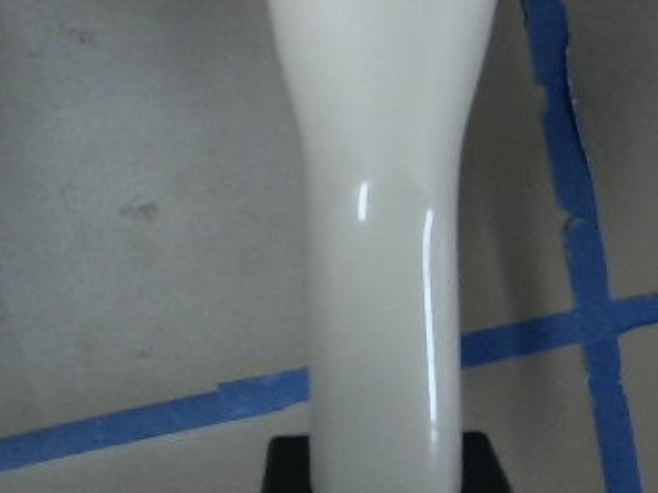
Question: What distance is the point at (x=138, y=492) from the camera at? Give it in mm. Just the number.
Answer: 253

Question: Work out how far the point at (x=360, y=463) is from the camera's viewpoint. Give it in mm. Just the number.
Answer: 130

Question: how far is the point at (x=360, y=463) from the point at (x=138, y=492) in real life
Give it in mm. Just the number.
Answer: 140

Question: Give the depth of the point at (x=276, y=213) relative to the camera. Give it in mm. Just the number.
Answer: 226

